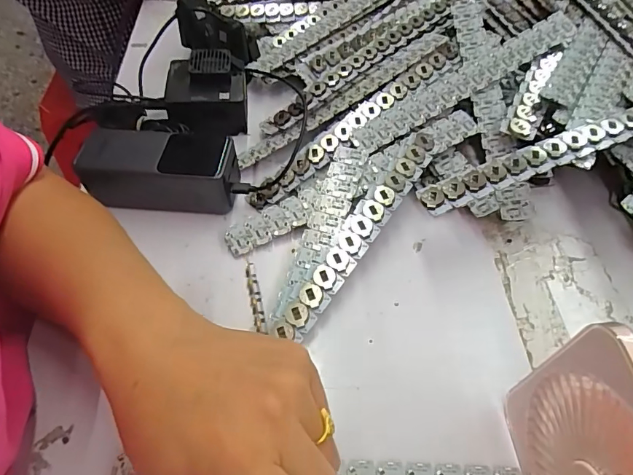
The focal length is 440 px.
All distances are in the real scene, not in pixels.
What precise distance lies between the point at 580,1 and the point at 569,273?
1.023ft

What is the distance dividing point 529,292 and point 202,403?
280 millimetres

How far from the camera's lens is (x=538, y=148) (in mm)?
348

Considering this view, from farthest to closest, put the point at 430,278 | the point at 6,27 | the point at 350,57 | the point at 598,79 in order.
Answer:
the point at 6,27, the point at 350,57, the point at 598,79, the point at 430,278

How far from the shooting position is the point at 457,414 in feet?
0.978

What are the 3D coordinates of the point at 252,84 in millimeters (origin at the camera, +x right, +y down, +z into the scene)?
(-74, -178, 507)

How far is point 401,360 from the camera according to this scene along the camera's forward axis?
0.322 meters

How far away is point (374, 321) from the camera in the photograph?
0.334 m

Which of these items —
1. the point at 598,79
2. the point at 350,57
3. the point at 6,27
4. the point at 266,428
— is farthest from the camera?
the point at 6,27

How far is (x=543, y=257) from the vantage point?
1.214 feet

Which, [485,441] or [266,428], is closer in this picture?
[266,428]

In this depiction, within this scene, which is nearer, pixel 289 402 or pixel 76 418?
pixel 289 402

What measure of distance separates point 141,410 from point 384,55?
1.352ft

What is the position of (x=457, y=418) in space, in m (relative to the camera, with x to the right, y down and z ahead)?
(0.095, 0.123, 0.296)

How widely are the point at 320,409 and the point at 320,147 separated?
26.7cm

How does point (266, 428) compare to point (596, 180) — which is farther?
point (596, 180)

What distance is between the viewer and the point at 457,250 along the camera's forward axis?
1.240 ft

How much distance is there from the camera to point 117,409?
19.2cm

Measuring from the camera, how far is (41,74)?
1.994m

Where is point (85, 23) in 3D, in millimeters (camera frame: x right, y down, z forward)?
(-375, -348, 711)

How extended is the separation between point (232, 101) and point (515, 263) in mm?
298

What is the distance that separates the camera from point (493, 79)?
0.424m

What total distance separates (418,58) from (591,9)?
0.642 feet
